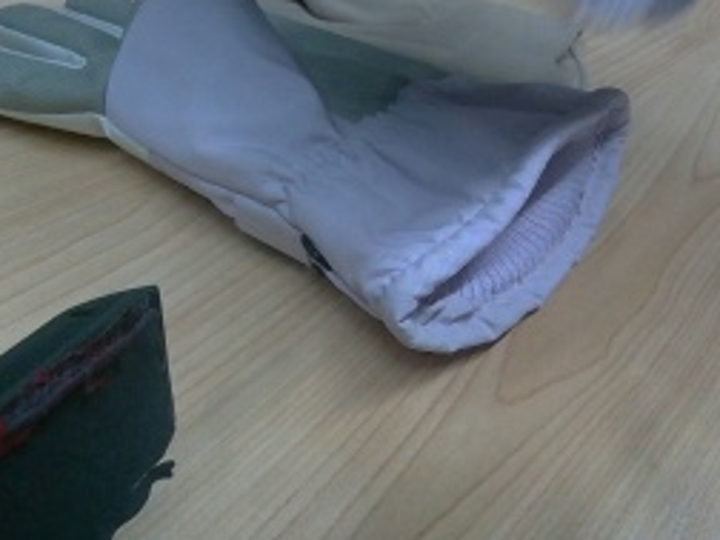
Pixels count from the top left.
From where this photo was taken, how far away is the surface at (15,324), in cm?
16.8 centimetres
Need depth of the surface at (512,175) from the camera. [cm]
15.9 centimetres
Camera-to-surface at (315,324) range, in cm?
16.7 centimetres
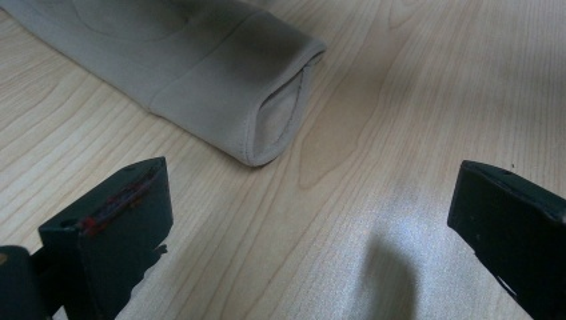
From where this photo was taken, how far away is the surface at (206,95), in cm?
14.0 centimetres
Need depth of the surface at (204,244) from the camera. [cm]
10.6 centimetres
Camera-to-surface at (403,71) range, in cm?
16.2 centimetres
